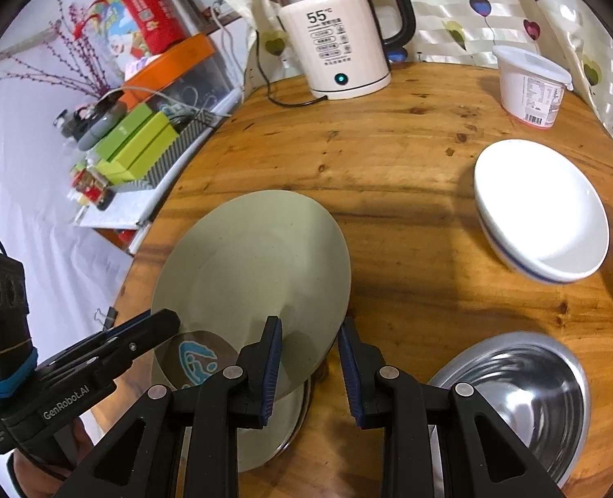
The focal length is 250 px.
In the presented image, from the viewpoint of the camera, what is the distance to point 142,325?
0.125 meters

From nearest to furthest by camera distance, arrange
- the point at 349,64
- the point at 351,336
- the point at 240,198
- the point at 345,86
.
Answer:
1. the point at 351,336
2. the point at 240,198
3. the point at 349,64
4. the point at 345,86

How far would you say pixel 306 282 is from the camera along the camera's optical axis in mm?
137

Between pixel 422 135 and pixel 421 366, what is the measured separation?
0.239 metres

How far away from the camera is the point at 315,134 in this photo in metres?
0.307

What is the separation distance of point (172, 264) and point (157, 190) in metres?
0.339

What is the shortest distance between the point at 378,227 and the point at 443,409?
6.33 inches

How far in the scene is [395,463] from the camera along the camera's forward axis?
0.129ft

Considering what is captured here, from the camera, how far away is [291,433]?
0.132 meters

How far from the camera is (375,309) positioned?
0.170m

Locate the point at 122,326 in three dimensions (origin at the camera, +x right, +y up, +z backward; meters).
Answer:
(-0.137, -0.056, -0.145)

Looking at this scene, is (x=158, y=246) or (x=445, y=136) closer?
(x=445, y=136)

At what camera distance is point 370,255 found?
0.193 metres

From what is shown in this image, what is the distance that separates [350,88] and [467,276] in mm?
318

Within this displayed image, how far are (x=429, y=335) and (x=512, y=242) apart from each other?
0.268 feet

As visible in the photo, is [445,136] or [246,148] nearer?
[445,136]

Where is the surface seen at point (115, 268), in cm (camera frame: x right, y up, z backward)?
(-88.0, -8.0, -91.6)

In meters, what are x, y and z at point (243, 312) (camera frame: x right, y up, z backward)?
(-0.038, -0.038, -0.146)

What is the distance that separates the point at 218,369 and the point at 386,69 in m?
0.448

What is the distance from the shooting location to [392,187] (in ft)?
0.723

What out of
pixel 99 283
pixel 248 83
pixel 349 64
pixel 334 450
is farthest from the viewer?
pixel 99 283

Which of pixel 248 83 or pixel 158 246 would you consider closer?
pixel 158 246

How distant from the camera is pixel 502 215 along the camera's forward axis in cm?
11.1
